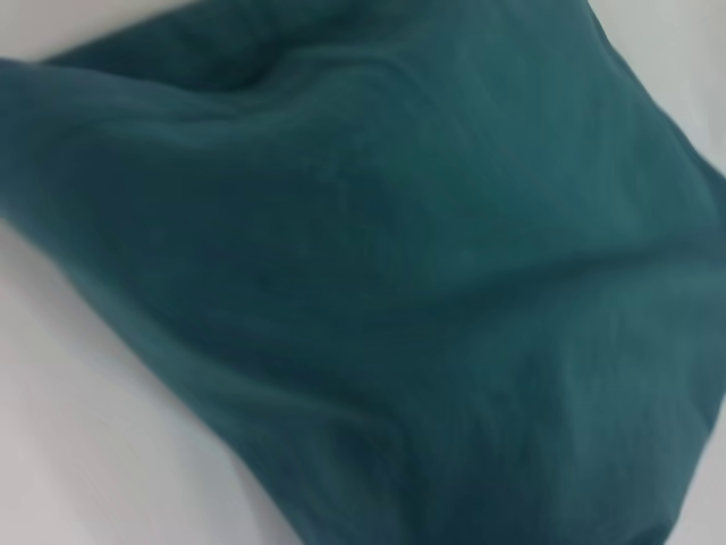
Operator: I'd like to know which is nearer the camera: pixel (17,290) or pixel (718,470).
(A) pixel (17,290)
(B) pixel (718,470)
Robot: A
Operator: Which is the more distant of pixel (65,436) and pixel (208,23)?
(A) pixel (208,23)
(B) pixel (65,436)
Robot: A
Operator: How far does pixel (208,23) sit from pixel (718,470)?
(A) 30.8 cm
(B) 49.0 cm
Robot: A
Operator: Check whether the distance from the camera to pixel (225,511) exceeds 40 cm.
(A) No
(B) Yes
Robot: A
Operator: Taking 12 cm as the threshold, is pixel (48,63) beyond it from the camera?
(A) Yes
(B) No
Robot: A
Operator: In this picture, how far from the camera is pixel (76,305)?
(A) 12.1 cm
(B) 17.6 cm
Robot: B
